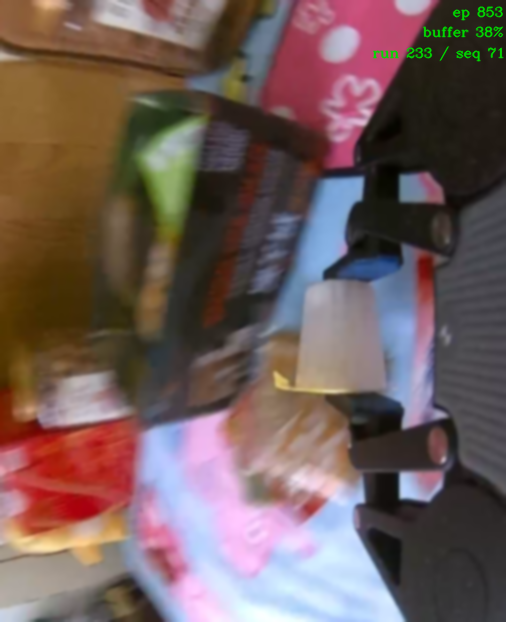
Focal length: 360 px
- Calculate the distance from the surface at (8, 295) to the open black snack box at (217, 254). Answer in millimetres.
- 326 mm
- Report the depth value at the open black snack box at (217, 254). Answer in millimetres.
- 181 mm
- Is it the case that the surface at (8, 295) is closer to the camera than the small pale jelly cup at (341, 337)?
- No
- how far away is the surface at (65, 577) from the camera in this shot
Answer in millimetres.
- 556 mm
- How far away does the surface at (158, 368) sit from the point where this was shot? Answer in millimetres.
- 197 mm
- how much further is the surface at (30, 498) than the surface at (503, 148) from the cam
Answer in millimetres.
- 307 mm
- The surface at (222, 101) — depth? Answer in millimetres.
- 143 mm
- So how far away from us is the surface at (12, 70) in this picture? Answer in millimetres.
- 242 mm
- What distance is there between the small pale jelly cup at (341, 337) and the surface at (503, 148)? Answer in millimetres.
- 81 mm
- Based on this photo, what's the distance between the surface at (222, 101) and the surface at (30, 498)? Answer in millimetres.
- 466 mm
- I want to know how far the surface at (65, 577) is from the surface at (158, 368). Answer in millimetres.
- 740 mm
